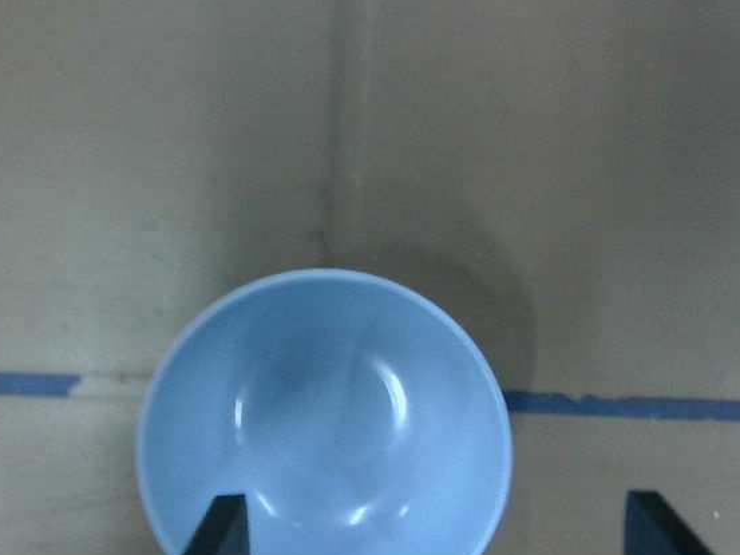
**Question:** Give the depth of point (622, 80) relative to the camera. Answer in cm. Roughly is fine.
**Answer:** 28

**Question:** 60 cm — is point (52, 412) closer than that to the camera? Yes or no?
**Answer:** yes

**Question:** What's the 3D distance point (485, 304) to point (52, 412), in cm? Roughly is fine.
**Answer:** 20

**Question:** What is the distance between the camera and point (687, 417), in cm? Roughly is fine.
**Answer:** 29

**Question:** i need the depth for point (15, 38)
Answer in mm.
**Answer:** 270

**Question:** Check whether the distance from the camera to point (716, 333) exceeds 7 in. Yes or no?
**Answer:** yes

